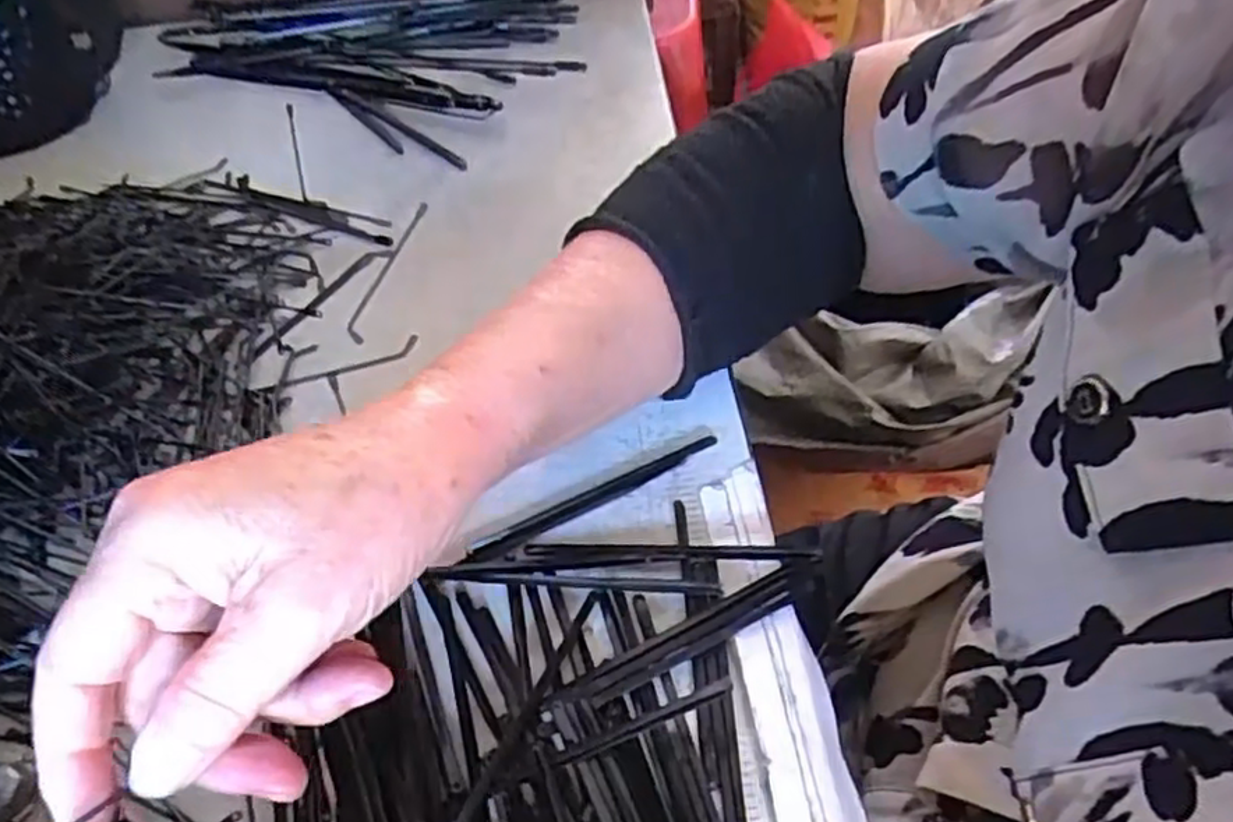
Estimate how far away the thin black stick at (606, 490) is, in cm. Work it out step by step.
Opposite edges: (463, 560), (714, 435)
Actual size ≈ 10.0 cm
Size in the image = sqrt((714 - 463)^2 + (560 - 435)^2) = 280 px
Focal length ≈ 890 px
Depth = focal length * actual size / size in the image = 890 * 10.0 / 280 = 31.8 cm
